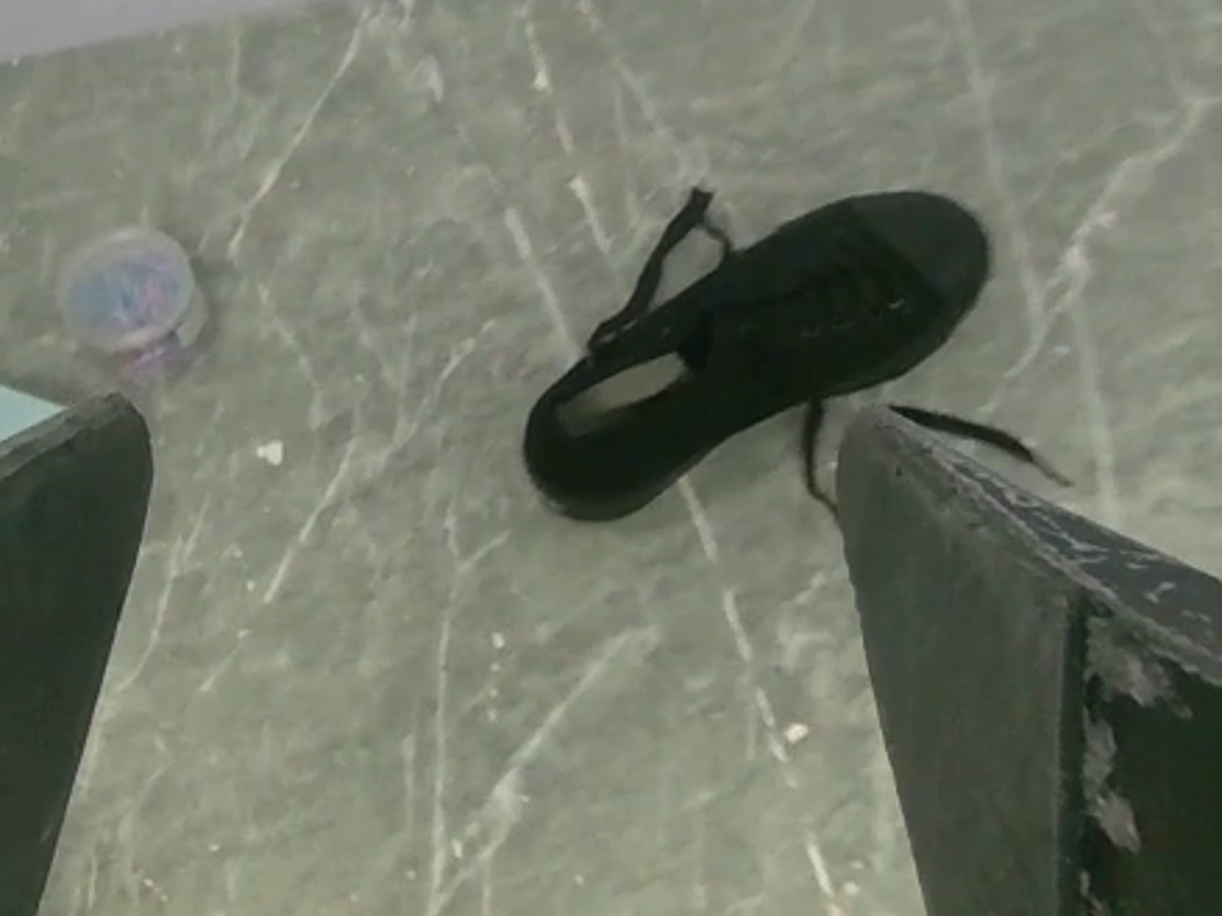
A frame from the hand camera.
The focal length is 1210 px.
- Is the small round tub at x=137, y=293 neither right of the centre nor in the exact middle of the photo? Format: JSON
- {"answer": "yes"}
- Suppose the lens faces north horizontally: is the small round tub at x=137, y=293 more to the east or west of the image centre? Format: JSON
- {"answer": "west"}
